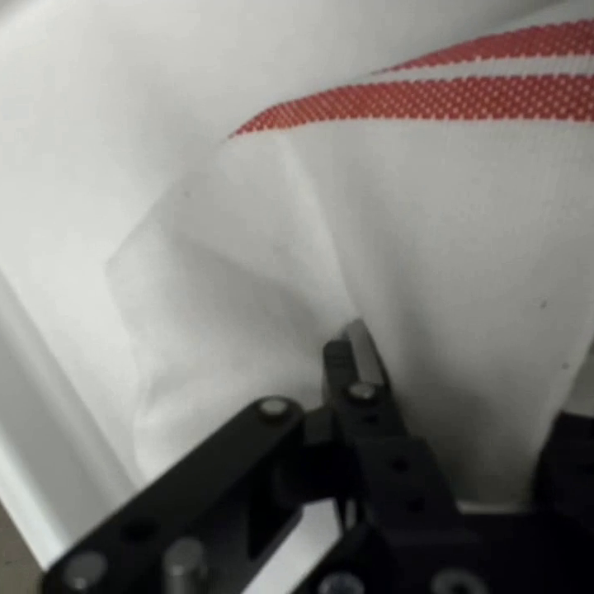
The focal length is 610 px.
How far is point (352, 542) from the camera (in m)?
0.09
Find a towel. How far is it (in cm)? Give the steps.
Pixel: (426, 203)
Endpoints: (449, 46), (481, 500)
Size in pixels = √((481 − 449)² + (500 − 46)²) = 455 px
Real size ≈ 10.4 cm
Depth = focal length × real size / size in pixels = 610 × 10.4 / 455 = 13.9 cm
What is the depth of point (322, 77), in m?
0.18
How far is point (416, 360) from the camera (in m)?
0.14
